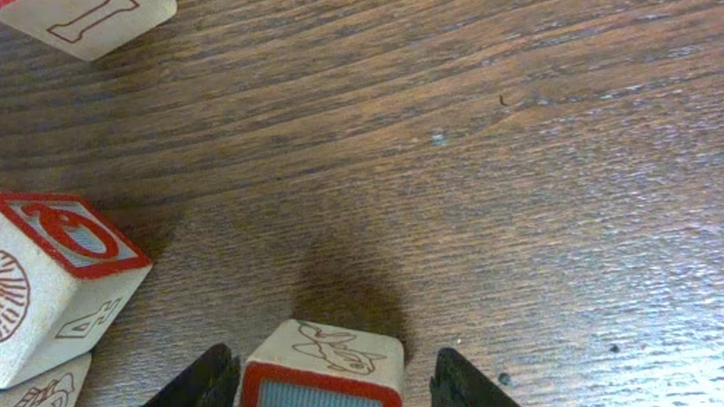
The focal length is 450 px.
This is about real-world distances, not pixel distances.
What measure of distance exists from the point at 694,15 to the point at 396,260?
0.088 metres

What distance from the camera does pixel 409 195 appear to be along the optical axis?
0.112 m

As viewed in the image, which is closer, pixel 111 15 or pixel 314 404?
pixel 314 404

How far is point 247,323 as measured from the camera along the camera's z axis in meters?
0.115

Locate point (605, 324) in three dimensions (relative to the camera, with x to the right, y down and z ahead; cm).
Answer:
(5.6, 2.8, 10.8)

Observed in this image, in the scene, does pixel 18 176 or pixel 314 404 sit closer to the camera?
pixel 314 404

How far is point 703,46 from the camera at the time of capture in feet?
0.352

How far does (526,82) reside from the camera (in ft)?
0.361

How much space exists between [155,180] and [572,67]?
0.356 feet

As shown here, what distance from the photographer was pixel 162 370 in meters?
0.117

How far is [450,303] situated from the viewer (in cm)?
11.1

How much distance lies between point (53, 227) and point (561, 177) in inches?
4.63

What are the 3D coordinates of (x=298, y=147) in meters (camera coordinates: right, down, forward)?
(-0.016, -0.014, 0.114)

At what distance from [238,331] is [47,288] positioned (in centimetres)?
4.6

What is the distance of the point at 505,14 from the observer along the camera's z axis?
0.363 ft

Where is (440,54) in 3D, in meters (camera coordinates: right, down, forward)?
(0.019, -0.037, 0.112)

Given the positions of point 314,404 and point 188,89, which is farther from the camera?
point 188,89

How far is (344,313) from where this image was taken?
113mm

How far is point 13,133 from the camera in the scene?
4.77 inches

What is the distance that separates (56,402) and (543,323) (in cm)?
12.3

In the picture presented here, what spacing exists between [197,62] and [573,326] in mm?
115
